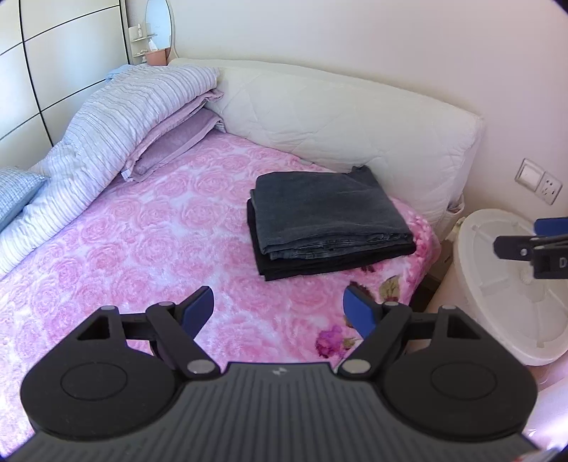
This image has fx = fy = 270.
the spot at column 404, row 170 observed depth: 65.1cm
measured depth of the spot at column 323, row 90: 70.0cm
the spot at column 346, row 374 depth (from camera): 6.0cm
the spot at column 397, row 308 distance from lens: 9.2cm
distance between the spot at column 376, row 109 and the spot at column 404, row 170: 18.4cm
